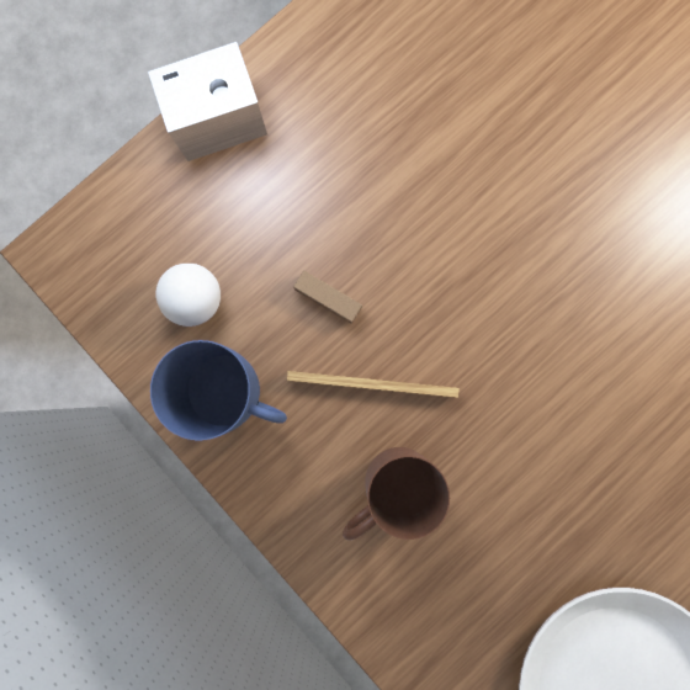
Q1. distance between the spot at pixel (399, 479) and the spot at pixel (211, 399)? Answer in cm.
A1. 22.3 cm

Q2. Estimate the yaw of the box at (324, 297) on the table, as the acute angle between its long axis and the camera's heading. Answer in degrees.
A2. 55 deg

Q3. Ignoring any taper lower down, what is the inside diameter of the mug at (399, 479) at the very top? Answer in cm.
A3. 7.4 cm

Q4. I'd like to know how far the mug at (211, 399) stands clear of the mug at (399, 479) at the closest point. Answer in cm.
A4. 9.9 cm

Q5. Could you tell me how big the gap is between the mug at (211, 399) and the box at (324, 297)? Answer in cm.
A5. 9.3 cm

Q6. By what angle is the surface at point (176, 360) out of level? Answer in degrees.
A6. 88 deg

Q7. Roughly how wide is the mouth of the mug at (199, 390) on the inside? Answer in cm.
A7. 9.0 cm

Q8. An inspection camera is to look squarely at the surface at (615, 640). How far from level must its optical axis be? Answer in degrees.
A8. 90 deg

